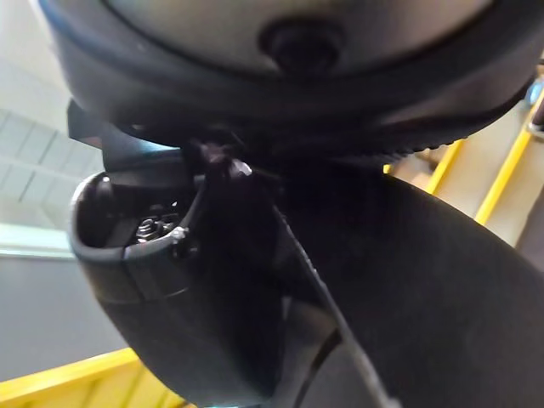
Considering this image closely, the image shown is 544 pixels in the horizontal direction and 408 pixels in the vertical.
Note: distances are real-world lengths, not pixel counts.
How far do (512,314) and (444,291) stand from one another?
1.2cm

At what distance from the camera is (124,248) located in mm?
50

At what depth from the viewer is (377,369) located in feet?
0.14

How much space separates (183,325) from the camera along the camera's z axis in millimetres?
56

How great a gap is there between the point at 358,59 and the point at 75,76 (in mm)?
47

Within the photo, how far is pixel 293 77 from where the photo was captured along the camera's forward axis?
0.04m

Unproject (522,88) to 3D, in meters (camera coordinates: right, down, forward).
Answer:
(0.048, -0.023, 0.049)

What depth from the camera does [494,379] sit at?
0.04 metres

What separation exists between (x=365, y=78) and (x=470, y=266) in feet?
0.14

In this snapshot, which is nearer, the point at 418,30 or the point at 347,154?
the point at 418,30

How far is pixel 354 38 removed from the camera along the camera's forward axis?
39mm

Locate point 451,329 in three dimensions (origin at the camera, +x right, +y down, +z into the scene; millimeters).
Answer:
(31, 21, 45)

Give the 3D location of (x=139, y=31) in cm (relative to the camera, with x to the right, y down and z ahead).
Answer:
(-2.0, -2.6, 3.8)

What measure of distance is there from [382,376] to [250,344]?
34mm

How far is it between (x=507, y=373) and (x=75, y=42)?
0.09 meters

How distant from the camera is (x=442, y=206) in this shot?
66 millimetres

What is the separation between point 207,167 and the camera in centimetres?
5.5

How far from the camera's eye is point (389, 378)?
0.130 feet

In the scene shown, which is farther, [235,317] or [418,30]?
[235,317]
